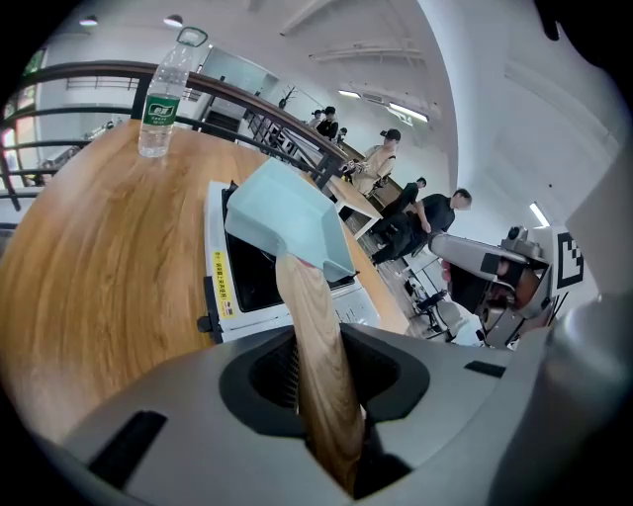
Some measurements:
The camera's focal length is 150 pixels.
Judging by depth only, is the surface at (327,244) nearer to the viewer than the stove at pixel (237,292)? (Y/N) N
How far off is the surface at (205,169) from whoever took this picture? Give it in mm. Around 341 millimeters.
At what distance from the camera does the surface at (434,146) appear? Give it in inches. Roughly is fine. Around 116 inches.
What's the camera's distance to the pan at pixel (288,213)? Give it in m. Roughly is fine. Approximately 0.23 meters.
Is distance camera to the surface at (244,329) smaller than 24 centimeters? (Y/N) Y
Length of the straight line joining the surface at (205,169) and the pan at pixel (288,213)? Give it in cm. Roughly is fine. ~35 centimeters
